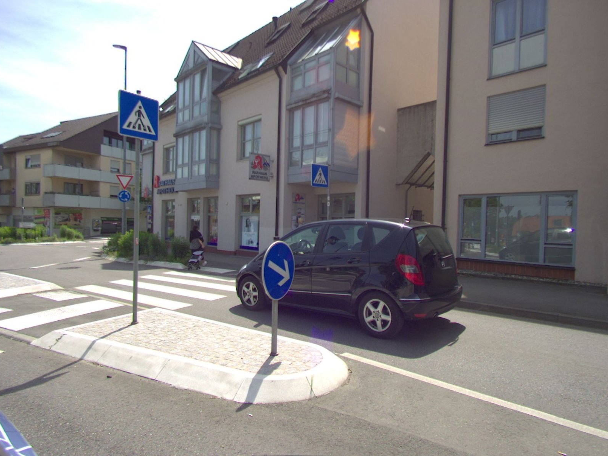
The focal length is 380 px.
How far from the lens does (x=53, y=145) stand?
36.5 meters

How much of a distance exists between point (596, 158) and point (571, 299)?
13.8 feet

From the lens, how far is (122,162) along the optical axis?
42.5 meters

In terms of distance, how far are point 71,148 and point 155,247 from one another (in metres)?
29.7

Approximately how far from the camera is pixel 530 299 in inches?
279

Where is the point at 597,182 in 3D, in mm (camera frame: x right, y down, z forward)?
(6945, -1037, 9194)

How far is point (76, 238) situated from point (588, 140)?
37344 mm

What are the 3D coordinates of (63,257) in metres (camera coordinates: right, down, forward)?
(-12.57, 1.49, 19.46)

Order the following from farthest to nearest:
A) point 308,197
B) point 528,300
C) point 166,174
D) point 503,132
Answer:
point 166,174, point 308,197, point 503,132, point 528,300

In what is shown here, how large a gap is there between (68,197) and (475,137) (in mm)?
38405

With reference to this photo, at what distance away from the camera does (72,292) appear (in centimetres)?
883

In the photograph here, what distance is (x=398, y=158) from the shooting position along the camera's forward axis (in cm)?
1570

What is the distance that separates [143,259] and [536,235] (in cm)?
1330

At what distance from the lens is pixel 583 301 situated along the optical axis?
6948mm

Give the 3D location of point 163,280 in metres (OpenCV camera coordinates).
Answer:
(-4.00, 1.45, 10.66)

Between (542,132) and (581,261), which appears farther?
(542,132)

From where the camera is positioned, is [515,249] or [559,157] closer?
[559,157]

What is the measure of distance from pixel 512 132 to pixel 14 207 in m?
47.5

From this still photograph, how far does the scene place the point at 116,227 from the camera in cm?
4380

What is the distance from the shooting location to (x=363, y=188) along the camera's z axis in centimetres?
1426

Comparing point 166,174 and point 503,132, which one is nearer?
point 503,132

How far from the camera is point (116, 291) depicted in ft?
29.2

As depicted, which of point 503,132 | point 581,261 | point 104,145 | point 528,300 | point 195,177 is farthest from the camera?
point 104,145
